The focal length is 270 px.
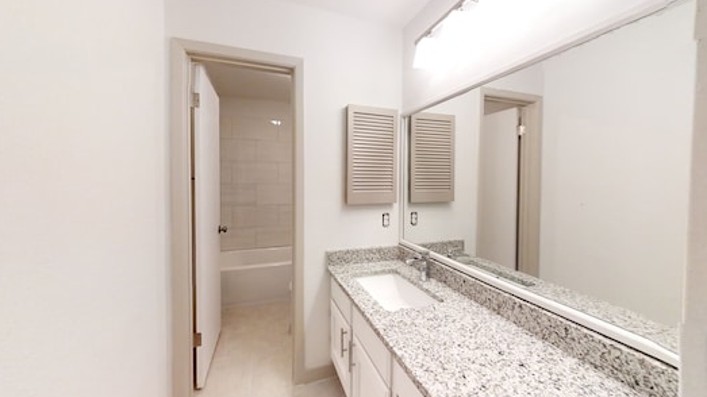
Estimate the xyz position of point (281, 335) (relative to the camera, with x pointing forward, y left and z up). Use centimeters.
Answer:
(213, 59, -107)

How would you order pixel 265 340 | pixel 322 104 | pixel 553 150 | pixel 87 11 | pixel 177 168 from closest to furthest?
pixel 87 11 < pixel 553 150 < pixel 177 168 < pixel 322 104 < pixel 265 340

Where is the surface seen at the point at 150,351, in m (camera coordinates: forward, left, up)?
(1.16, 0.93, -0.69)

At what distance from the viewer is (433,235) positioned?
1.67 m

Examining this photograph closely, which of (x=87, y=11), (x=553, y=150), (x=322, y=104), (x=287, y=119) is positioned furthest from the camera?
(x=287, y=119)

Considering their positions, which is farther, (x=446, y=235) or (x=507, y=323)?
(x=446, y=235)

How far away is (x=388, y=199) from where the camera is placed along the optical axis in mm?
1761

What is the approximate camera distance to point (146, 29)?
3.46ft

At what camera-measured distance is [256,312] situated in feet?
8.08

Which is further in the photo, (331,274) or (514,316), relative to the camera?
(331,274)

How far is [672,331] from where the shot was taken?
32.1 inches

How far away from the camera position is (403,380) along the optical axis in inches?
36.7

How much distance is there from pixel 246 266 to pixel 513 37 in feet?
8.91

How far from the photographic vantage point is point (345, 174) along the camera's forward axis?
1.67 m

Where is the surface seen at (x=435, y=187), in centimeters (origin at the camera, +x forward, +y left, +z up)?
(169, -48, 8)

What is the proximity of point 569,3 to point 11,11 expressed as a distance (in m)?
1.51

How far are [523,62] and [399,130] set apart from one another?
810 millimetres

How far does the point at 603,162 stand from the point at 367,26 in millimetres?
1416

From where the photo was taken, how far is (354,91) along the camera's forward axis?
1665mm

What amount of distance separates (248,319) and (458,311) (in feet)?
6.14

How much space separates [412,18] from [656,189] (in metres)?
1.44

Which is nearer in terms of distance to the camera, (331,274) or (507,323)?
(507,323)

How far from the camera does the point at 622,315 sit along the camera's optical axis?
90 centimetres
